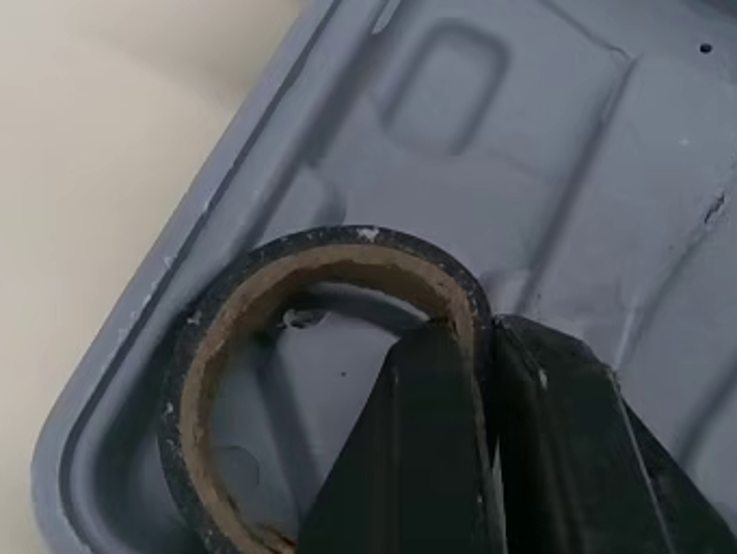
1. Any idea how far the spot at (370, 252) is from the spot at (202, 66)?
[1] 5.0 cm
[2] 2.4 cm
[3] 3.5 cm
[1]
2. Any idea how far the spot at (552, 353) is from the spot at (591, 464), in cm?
2.0 cm
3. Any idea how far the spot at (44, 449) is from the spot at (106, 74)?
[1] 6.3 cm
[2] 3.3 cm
[1]
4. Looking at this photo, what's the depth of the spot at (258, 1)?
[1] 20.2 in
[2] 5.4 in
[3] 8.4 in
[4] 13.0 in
[2]
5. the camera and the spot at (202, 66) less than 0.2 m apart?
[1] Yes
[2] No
[1]
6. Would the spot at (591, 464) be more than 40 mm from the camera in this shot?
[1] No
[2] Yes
[2]
